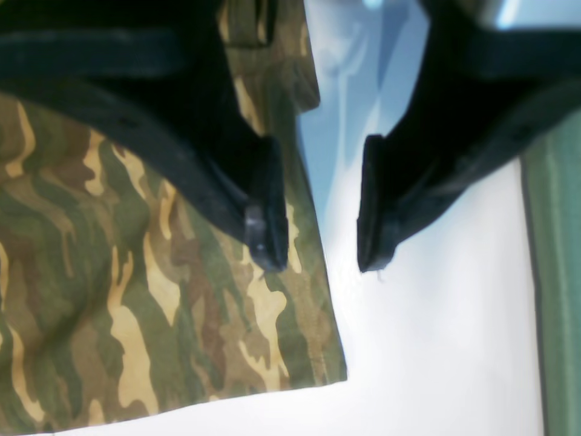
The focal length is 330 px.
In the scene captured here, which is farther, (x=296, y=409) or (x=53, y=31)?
(x=296, y=409)

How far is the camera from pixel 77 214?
214 mm

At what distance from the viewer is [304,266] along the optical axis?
19.6cm

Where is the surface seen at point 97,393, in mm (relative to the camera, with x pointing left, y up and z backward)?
(122, -113, -224)

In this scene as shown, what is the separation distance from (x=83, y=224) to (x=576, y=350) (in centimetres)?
30.3

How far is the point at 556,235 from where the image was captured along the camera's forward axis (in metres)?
0.168

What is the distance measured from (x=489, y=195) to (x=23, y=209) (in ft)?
0.913

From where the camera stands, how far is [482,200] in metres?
0.176

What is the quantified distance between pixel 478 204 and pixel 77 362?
26.7cm

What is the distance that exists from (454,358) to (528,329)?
0.047 meters

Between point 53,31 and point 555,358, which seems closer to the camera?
point 53,31

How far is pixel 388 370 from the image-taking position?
0.197 m

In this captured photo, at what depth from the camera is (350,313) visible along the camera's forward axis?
19.9cm

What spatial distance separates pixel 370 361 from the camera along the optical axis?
19.9 centimetres

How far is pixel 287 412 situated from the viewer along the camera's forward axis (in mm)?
212

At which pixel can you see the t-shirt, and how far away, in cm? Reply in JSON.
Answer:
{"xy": [88, 273], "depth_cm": 22.3}

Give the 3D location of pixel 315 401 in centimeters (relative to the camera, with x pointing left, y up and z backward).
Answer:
(-1.6, -11.7, -20.7)
